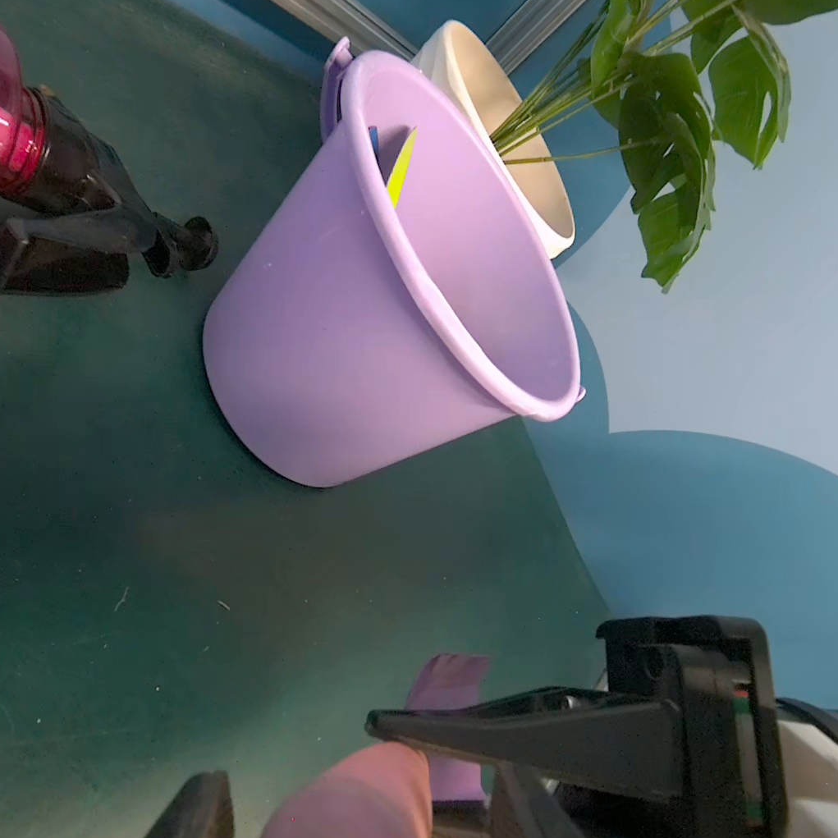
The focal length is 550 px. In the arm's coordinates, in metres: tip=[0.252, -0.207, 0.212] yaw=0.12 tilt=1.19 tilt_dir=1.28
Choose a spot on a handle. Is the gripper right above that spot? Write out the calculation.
Handle: at (338, 61)
Spot straight below the gripper: (9, 804)
Gap right in the picture ≈ 0.013 m
Gap up in the picture ≈ 0.299 m
Picture right, in the arm's axes = (cos(yaw), sin(yaw)) = (cos(0.12), sin(0.12)) = (0.993, 0.120)
Picture up, in the arm's axes = (-sin(yaw), cos(yaw)) = (-0.120, 0.993)
Move = gap right × picture right + gap up × picture up = 0.013 × (0.993, 0.120) + 0.299 × (-0.120, 0.993) = (-0.023, 0.298) m
Target = tip + move = (0.252, -0.207) + (-0.023, 0.298) = (0.229, 0.091) m
Length of the move = √((-0.023)² + 0.298²) = 0.299 m
Lined up (within 0.02 m)? 0.299 ≥ 0.02, so no
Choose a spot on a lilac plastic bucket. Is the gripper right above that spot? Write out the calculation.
Lilac plastic bucket: at (387, 324)
Spot straight below the gripper: (9, 804)
Gap right in the picture ≈ 0.065 m
Gap up in the picture ≈ 0.179 m
Picture right, in the arm's axes = (cos(yaw), sin(yaw)) = (cos(0.12), sin(0.12)) = (0.993, 0.120)
Picture up, in the arm's axes = (-sin(yaw), cos(yaw)) = (-0.120, 0.993)
Move = gap right × picture right + gap up × picture up = 0.065 × (0.993, 0.120) + 0.179 × (-0.120, 0.993) = (0.043, 0.186) m
Target = tip + move = (0.252, -0.207) + (0.043, 0.186) = (0.295, -0.021) m
Length of the move = √(0.043² + 0.186²) = 0.191 m
Lined up (within 0.02 m)? 0.191 ≥ 0.02, so no
